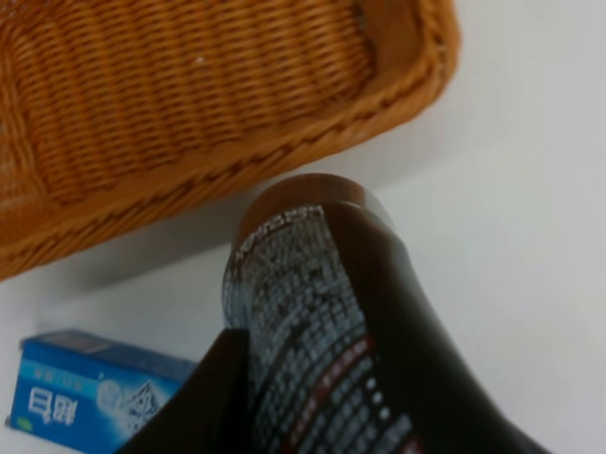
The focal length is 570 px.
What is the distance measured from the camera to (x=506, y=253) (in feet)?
1.00

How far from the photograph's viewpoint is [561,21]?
295 mm

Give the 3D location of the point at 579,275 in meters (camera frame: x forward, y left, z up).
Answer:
(0.294, -0.142, -0.023)

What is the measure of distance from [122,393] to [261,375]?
0.27m

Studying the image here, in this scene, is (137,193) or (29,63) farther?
(29,63)

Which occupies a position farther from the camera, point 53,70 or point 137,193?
point 53,70

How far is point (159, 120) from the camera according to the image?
0.34 metres

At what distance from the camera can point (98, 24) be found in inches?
13.88

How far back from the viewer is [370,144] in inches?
12.73

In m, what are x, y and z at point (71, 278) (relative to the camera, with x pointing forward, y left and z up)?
(0.379, 0.152, -0.032)

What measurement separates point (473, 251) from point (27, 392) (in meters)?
0.27

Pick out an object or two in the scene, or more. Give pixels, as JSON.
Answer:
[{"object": "dark bottle", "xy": [294, 303]}]

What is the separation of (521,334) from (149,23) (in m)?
0.28

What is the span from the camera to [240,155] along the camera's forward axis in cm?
24.5

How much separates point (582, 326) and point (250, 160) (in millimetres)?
190

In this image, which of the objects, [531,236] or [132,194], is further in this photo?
[531,236]

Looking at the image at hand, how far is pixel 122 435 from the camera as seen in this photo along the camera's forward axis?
32.0 cm

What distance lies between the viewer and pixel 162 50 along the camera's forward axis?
0.34m
